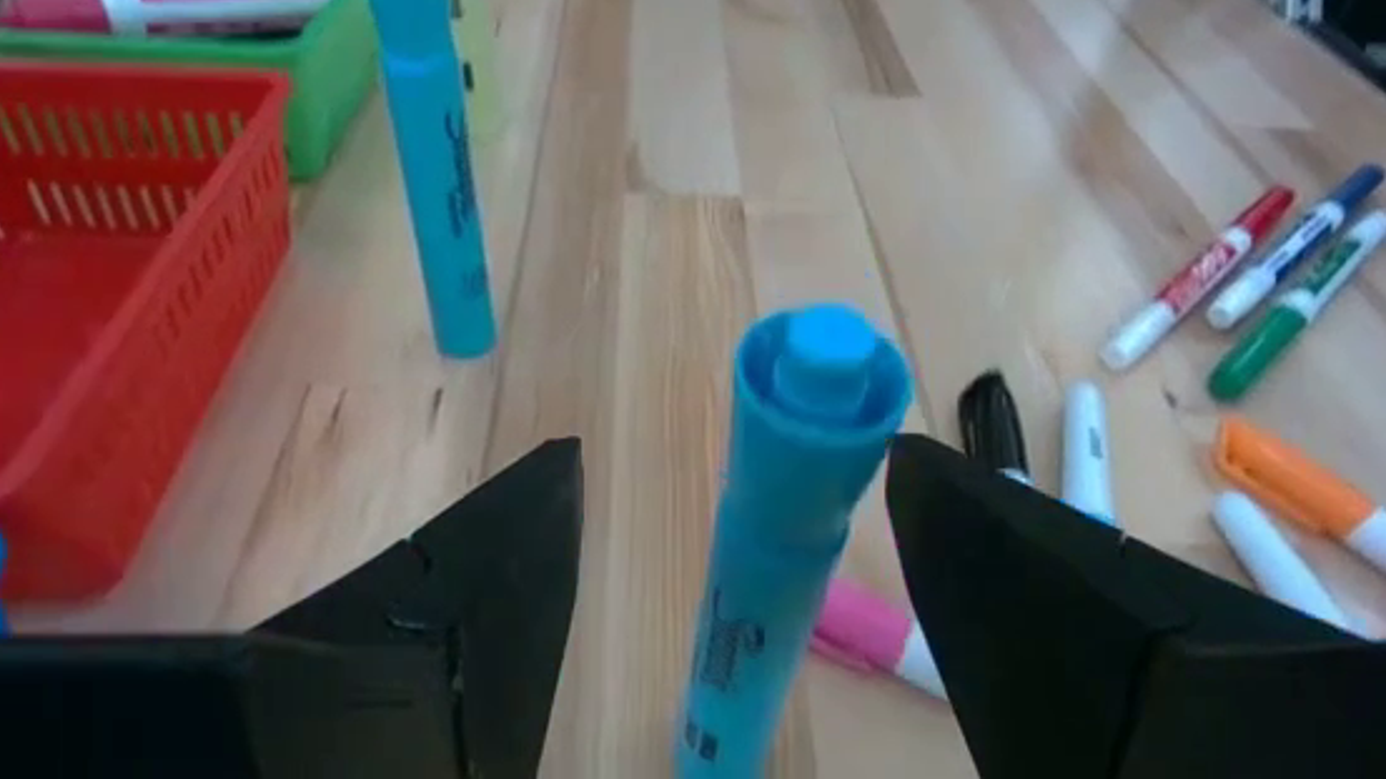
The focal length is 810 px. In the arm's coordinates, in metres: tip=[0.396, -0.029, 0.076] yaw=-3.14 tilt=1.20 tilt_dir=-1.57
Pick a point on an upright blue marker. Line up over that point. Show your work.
Upright blue marker: pixel (778, 534)
Spot straight below the gripper: (744, 477)
Offset right in the image ~ 0.002 m
Offset up in the image ~ -0.016 m
Image right, in the arm's axes = (cos(yaw), sin(yaw)) = (cos(-3.14), sin(-3.14)) = (-1.000, -0.002)
Image up, in the arm's axes = (-sin(yaw), cos(yaw)) = (0.002, -1.000)
Move = offset right * image right + offset up * image up = 0.002 * (-1.000, -0.002) + (-0.016) * (0.002, -1.000) = (-0.002, 0.016) m
Goal = tip + move = (0.396, -0.029) + (-0.002, 0.016) = (0.394, -0.013) m
Distance to move = sqrt((-0.002)**2 + 0.016**2) = 0.016 m
Lined up to begin with (within 0.02 m)? 0.016 < 0.02, so yes
